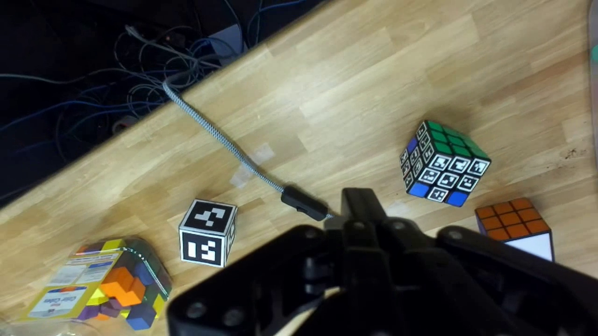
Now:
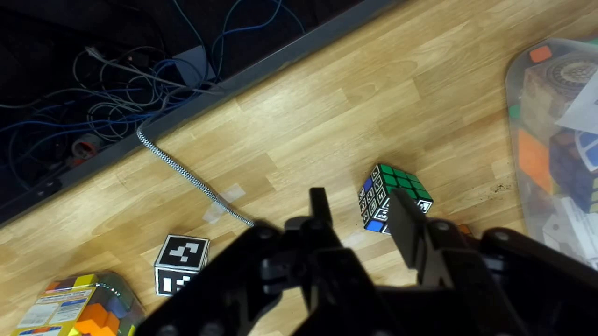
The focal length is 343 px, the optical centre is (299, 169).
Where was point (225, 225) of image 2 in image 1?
[253, 191]
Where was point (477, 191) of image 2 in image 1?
[543, 156]
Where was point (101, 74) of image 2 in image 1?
[140, 55]
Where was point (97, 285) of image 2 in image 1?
[124, 250]
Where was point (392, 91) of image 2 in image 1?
[445, 31]
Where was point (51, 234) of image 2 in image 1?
[80, 195]
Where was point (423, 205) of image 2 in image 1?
[479, 165]
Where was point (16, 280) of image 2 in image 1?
[49, 242]
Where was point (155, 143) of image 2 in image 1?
[181, 96]
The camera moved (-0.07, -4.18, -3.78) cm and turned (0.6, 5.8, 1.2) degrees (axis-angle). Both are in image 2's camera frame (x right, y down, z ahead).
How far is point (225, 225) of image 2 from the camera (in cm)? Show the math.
Match in image 1: (253, 191)
Lens distortion: small
Without the rotation = (253, 191) rotated by (-0.6, -5.8, -1.2) degrees = (218, 196)
Parallax in y = 196 - 225 = -29 px
Pixels from centre = 196 - 169 = 27 px
Depth = (focal length * move down - pixels from centre * move ahead) / parallax = (343 * (-4.18) - 27 * (-3.78)) / (-29) = (-1433.74 - (-102.06)) / (-29) = -1331.68 / (-29) = 45.9 cm
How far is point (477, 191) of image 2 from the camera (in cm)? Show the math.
Match in image 1: (543, 156)
Lens distortion: small
Without the rotation = (543, 156) rotated by (-0.6, -5.8, -1.2) degrees = (494, 156)
Parallax in y = 156 - 191 = -35 px
Pixels from centre = 156 - 169 = -13 px
Depth = (focal length * move down - pixels from centre * move ahead) / parallax = (343 * (-4.18) - (-13) * (-3.78)) / (-35) = (-1433.74 - 49.14) / (-35) = -1482.88 / (-35) = 42.4 cm
